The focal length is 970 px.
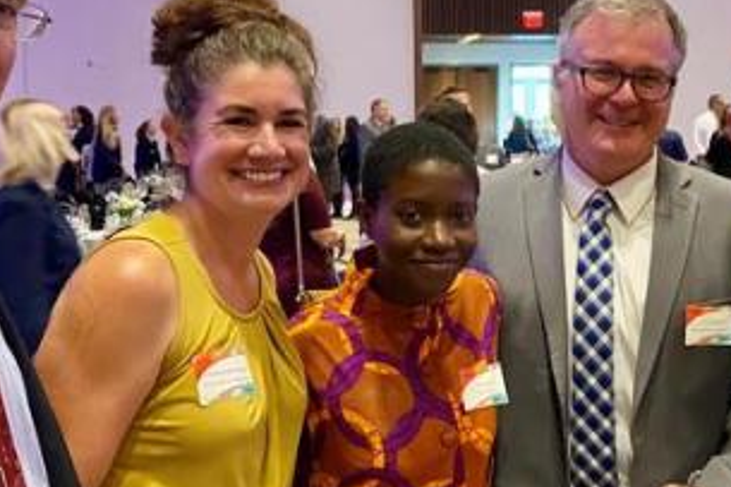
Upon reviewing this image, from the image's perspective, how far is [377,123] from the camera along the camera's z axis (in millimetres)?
11587

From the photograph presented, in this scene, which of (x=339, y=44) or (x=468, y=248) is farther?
(x=339, y=44)

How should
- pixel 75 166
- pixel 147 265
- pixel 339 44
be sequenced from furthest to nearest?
pixel 339 44, pixel 75 166, pixel 147 265

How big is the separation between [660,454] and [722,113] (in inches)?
324

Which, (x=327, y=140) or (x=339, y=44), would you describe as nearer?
(x=327, y=140)

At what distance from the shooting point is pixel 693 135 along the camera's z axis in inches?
481

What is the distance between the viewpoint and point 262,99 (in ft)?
4.76

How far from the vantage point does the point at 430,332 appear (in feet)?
5.19

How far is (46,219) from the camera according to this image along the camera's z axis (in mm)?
3618

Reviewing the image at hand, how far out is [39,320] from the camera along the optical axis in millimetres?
3540

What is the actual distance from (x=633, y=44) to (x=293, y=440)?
0.86 metres

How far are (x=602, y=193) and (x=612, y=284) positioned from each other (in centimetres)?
17

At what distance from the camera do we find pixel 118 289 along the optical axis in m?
1.35

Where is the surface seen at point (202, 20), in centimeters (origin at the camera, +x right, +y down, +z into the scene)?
(-25, -34, 149)

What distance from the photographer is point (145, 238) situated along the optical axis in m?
1.42

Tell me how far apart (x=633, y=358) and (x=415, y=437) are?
41 cm

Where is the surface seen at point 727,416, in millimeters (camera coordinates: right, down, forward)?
(636, 303, 1681)

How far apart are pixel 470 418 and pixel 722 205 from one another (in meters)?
0.58

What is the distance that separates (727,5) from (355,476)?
491 inches

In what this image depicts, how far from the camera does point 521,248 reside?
1717 mm

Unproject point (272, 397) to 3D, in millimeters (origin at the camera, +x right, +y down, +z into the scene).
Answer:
(-137, 228, 1487)

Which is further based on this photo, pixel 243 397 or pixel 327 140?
pixel 327 140

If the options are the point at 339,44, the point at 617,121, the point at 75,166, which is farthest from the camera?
the point at 339,44
